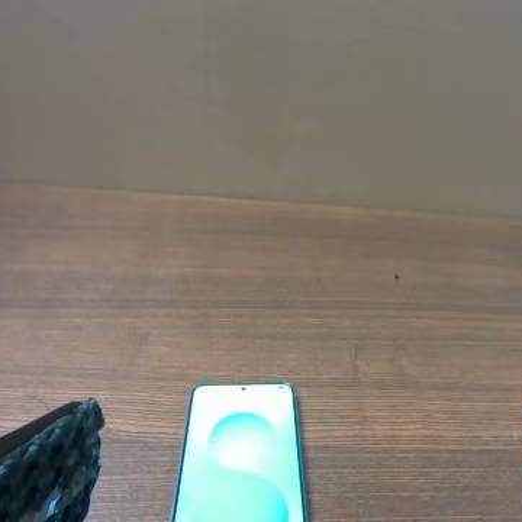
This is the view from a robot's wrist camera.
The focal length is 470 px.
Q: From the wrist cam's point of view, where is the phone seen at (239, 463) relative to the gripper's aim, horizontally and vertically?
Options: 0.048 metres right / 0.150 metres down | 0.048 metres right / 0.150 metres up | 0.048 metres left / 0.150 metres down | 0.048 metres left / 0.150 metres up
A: 0.048 metres left / 0.150 metres down
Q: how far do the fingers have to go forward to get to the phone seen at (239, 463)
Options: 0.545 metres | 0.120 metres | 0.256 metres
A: 0.120 metres
